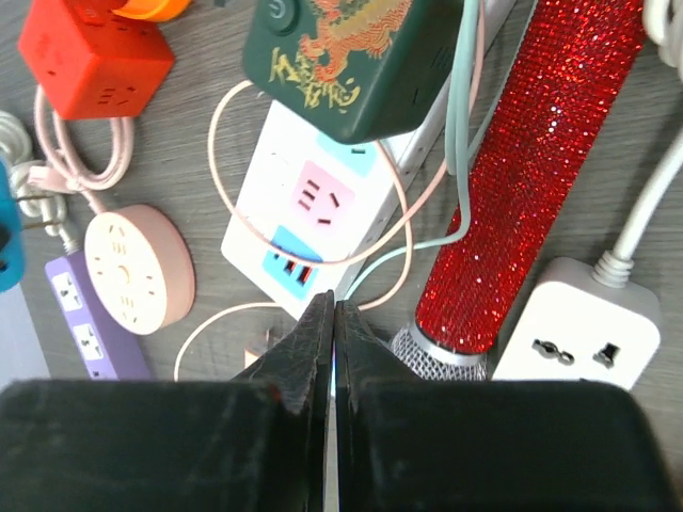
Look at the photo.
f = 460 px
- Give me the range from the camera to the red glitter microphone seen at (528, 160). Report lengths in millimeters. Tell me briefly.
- The red glitter microphone seen at (528, 160) sits about 174 millimetres away.
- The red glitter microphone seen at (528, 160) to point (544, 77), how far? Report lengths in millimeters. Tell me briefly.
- Best guess: 30 millimetres.
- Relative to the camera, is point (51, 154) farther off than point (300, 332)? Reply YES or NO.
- YES.
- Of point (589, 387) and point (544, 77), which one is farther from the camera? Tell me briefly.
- Point (544, 77), I'd say.
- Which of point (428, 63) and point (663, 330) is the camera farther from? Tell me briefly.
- Point (663, 330) is further away.
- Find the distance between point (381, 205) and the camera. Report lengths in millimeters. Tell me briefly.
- Close to 223 millimetres.
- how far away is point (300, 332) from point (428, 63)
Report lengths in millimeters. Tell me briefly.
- Around 103 millimetres.
